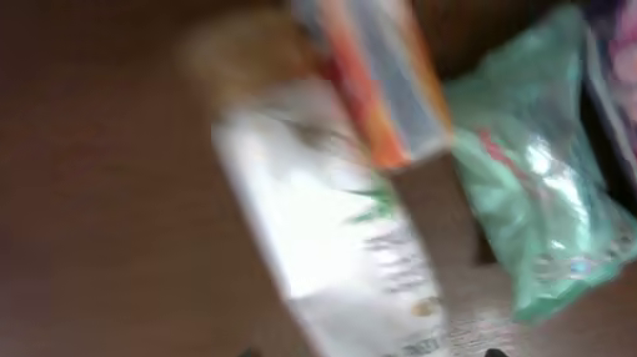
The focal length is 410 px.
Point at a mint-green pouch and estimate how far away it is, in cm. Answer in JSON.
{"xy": [540, 214], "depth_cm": 17.4}
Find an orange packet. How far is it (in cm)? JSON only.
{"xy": [390, 86], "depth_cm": 13.9}
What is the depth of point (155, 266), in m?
0.20
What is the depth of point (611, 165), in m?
0.20
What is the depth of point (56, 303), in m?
0.20
